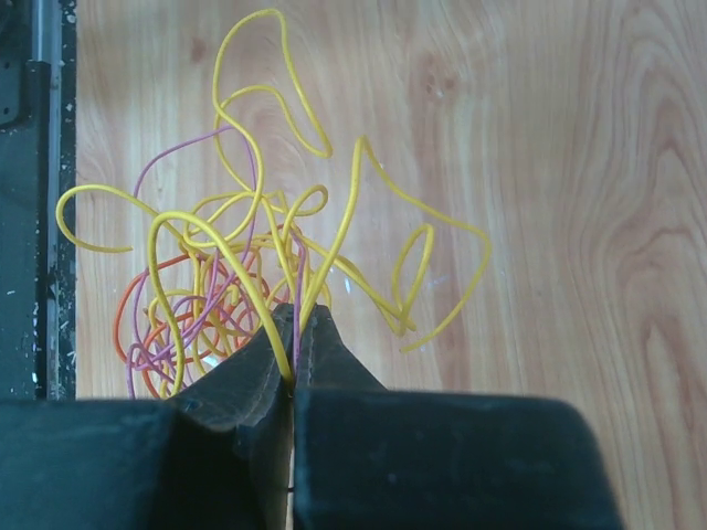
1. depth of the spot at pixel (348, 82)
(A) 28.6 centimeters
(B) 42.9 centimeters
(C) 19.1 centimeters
A
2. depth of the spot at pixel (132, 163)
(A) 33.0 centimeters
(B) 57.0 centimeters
A
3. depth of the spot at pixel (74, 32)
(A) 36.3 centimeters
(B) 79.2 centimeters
A
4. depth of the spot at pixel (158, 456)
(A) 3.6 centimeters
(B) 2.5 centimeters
A
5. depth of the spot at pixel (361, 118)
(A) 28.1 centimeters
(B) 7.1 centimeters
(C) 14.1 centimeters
A
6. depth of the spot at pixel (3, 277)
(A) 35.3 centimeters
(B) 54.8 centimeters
A
